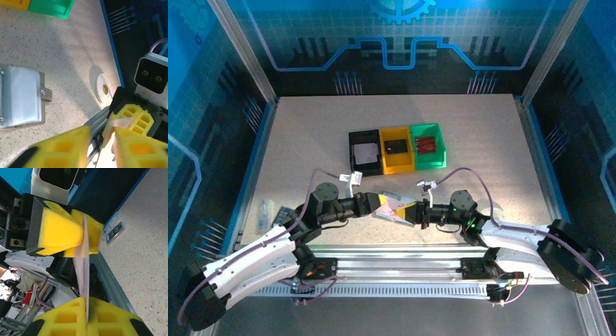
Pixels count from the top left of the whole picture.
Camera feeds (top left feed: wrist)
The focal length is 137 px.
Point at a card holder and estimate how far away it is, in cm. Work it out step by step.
Pixel: (13, 94)
Opposite edges: (18, 67), (18, 126)
Span in the image = 126 - 67 = 59 px
True span ≈ 9.6 cm
Depth = focal length · true span / span in the image = 137 · 9.6 / 59 = 22.3 cm
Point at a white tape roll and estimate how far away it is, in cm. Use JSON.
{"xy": [103, 89], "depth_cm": 51.4}
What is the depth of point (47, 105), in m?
0.28
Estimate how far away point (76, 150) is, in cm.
6.4
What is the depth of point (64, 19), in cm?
39.3
